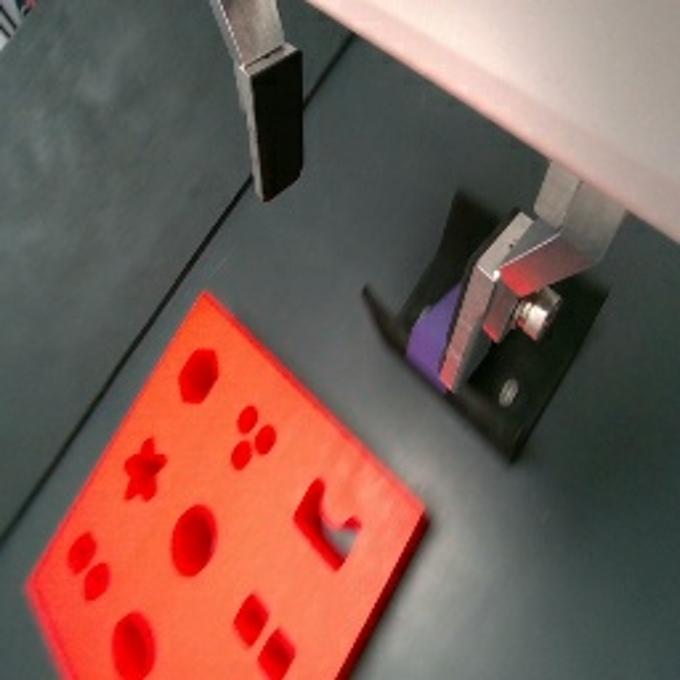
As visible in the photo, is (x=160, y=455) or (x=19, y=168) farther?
(x=19, y=168)

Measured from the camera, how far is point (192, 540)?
0.320m

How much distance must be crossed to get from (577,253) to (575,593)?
0.783ft

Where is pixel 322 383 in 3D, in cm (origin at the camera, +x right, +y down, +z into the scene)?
(-0.8, 2.6, 35.7)

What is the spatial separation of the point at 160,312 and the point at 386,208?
24.7 centimetres

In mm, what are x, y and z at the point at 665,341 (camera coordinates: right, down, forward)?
(230, -1, 284)

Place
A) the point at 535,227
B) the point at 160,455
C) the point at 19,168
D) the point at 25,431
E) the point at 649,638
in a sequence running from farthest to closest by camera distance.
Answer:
the point at 25,431
the point at 19,168
the point at 160,455
the point at 649,638
the point at 535,227

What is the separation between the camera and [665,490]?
0.261 m

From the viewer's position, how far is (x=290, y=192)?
427 mm

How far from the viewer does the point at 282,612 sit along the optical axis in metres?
0.267

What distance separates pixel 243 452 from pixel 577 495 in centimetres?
23.5

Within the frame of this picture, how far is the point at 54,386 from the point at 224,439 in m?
0.221

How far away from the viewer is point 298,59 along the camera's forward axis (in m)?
0.156

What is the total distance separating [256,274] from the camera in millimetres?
412

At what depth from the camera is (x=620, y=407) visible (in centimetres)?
28.2

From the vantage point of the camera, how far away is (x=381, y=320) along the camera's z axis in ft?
0.951

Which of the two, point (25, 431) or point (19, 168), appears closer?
point (19, 168)

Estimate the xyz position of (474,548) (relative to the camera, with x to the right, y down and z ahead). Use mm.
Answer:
(98, 107, 287)

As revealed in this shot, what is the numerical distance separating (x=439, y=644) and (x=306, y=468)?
125 millimetres

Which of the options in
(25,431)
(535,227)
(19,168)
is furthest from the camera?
(25,431)

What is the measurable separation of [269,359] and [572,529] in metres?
0.228

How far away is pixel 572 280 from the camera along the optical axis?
282 mm

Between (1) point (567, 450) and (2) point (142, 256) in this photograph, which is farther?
(2) point (142, 256)
